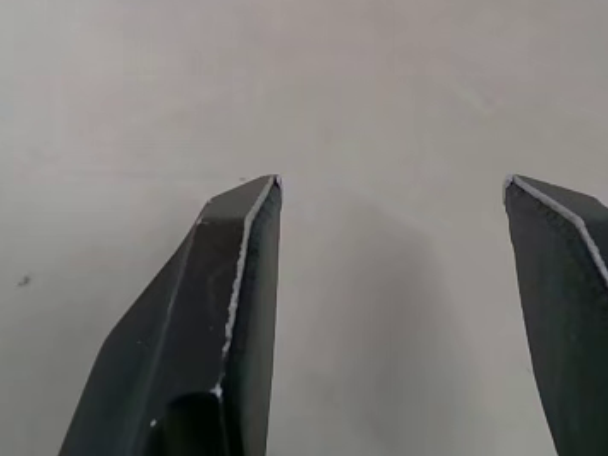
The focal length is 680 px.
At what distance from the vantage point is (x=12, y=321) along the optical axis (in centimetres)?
11.4

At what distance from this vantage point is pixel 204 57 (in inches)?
5.68

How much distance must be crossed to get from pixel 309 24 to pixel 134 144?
0.164 feet

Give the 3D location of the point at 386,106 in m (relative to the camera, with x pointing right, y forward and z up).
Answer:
(0.018, 0.144, 0.026)

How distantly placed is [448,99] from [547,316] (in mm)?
75

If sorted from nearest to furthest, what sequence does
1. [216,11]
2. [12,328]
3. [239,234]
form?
[239,234] → [12,328] → [216,11]

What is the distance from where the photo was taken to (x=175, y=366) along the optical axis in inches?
2.44

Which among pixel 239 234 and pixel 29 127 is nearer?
pixel 239 234

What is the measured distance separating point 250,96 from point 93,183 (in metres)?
0.036

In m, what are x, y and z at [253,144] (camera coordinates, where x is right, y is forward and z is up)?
(-0.010, 0.135, 0.017)

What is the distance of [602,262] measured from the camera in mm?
68

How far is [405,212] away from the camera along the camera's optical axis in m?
0.130

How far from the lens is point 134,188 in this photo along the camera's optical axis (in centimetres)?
12.8

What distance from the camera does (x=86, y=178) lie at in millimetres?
128

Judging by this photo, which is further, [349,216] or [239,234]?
[349,216]

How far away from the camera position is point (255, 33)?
0.490ft

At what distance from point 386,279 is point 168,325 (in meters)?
0.063

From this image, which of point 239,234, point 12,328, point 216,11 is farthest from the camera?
point 216,11

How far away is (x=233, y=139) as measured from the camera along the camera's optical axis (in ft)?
0.444

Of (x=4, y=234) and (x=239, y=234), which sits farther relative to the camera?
(x=4, y=234)

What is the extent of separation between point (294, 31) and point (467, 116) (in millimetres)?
44

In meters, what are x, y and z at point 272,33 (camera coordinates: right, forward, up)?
(-0.007, 0.150, 0.044)

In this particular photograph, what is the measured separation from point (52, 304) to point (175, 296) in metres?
0.056
